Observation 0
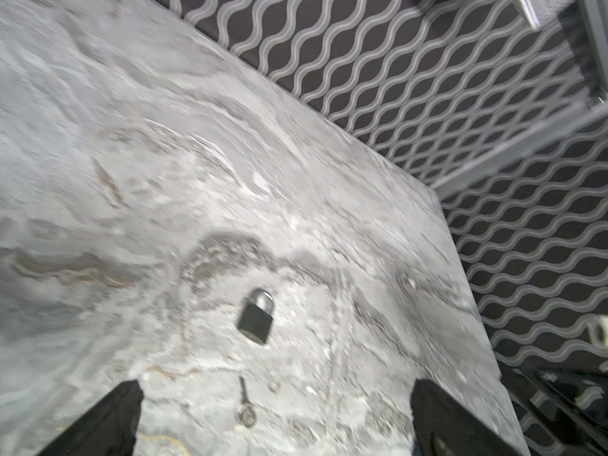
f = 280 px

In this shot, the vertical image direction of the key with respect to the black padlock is down.
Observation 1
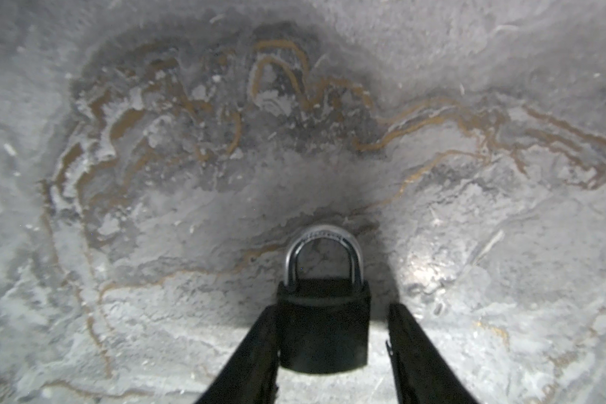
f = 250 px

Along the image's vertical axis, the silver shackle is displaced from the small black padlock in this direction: up.
